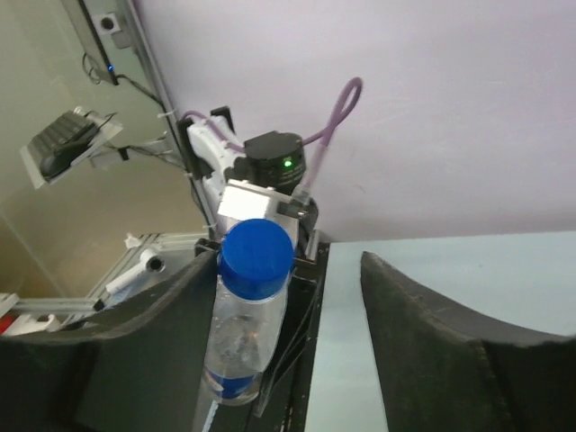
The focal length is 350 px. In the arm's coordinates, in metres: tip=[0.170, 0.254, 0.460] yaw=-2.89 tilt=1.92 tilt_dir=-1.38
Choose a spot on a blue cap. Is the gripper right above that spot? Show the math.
Blue cap: pixel (256, 254)
Going straight down, the gripper lands at: (289, 258)
Gap right in the picture: about -0.012 m
Gap up in the picture: about -0.004 m
Picture right, in the arm's axes = (cos(yaw), sin(yaw)) = (cos(-2.89), sin(-2.89)) = (-0.969, -0.249)
Picture up, in the arm's axes = (-sin(yaw), cos(yaw)) = (0.249, -0.969)
Move = gap right * picture right + gap up * picture up = -0.012 * (-0.969, -0.249) + (-0.004) * (0.249, -0.969) = (0.011, 0.007) m
Target = tip + move = (0.170, 0.254) + (0.011, 0.007) = (0.181, 0.261) m
Length of the move = sqrt(0.011^2 + 0.007^2) = 0.013 m
Lined up (within 0.02 m)? 0.013 < 0.02, so yes
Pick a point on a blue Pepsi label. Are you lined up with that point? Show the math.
Blue Pepsi label: pixel (227, 387)
Going straight down, the gripper lands at: (289, 258)
Gap right in the picture: about -0.055 m
Gap up in the picture: about 0.011 m (as if seen from straight overhead; perspective puts the point's pixel below the landing spot)
Picture right, in the arm's axes = (cos(yaw), sin(yaw)) = (cos(-2.89), sin(-2.89)) = (-0.969, -0.249)
Picture up, in the arm's axes = (-sin(yaw), cos(yaw)) = (0.249, -0.969)
Move = gap right * picture right + gap up * picture up = -0.055 * (-0.969, -0.249) + 0.011 * (0.249, -0.969) = (0.056, 0.003) m
Target = tip + move = (0.170, 0.254) + (0.056, 0.003) = (0.226, 0.257) m
Length of the move = sqrt(0.056^2 + 0.003^2) = 0.056 m
Lined up (within 0.02 m)? 0.056 >= 0.02, so no
